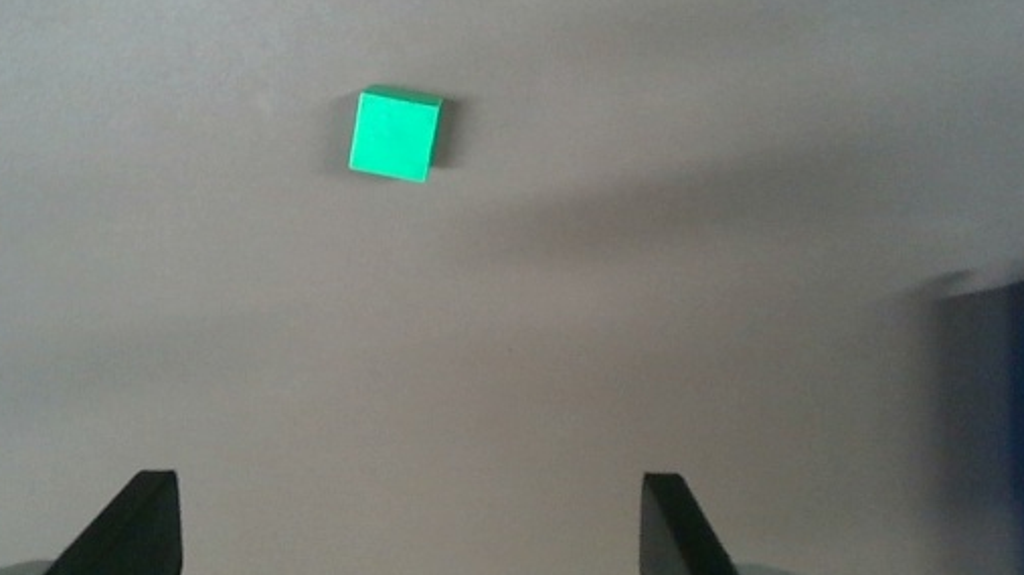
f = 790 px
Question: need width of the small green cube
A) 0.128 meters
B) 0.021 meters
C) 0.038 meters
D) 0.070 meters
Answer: C) 0.038 meters

